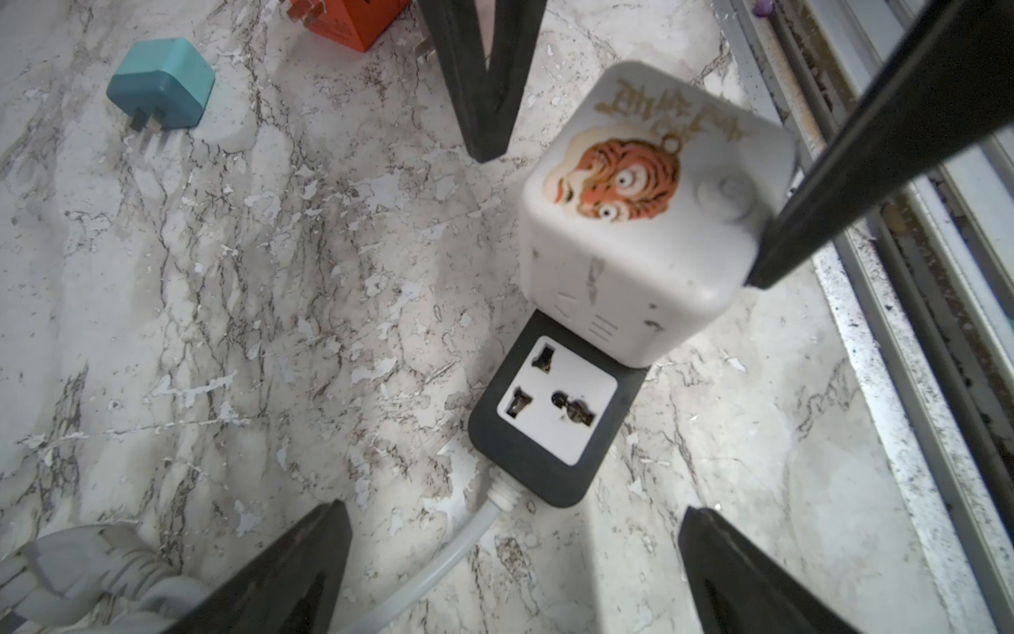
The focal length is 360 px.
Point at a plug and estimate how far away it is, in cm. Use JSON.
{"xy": [547, 417], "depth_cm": 13.1}
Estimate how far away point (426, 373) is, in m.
0.171
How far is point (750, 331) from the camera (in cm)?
16.5
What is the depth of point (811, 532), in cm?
13.9
